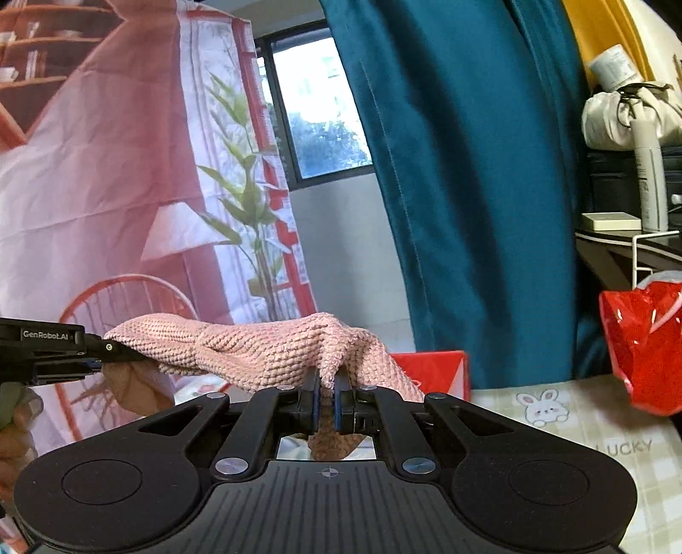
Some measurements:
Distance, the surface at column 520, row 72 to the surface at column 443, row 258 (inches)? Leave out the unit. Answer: 11.9
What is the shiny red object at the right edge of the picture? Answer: A red plastic bag
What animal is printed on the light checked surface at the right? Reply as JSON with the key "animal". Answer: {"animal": "rabbit"}
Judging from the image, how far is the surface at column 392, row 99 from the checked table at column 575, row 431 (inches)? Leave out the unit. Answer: 21.1
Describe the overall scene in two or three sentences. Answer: A black gripper is in the foreground of an indoor room, with a pink textured cloth held up in front of it. Another black tool reaches in from the left, where a hand is partly visible. Behind them are a printed fabric backdrop, a window, a blue-green curtain and some belongings on the right.
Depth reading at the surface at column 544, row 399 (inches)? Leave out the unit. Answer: 15.2
